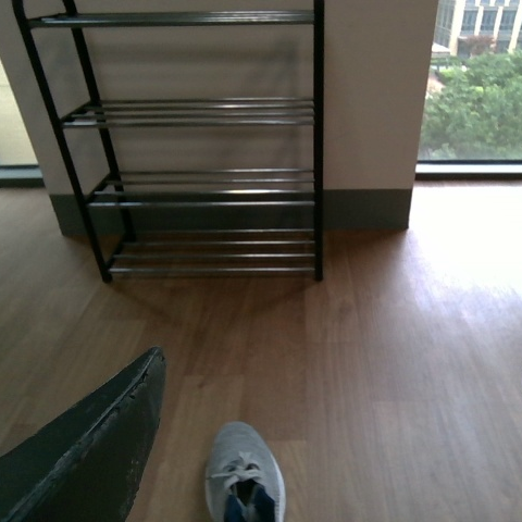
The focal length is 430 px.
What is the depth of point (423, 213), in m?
1.219
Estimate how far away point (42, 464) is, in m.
0.063
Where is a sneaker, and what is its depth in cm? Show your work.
Position in the image: (243, 473)
Edge pixels: (206, 471), (280, 471)
Size in pixels = 280 − 206 = 74 px
True size ≈ 9.5 cm
Distance from the camera = focal length × true size / size in pixels = 430 × 9.5 / 74 = 55.2 cm
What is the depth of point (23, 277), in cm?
99.3
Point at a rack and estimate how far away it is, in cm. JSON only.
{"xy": [286, 249], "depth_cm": 108.3}
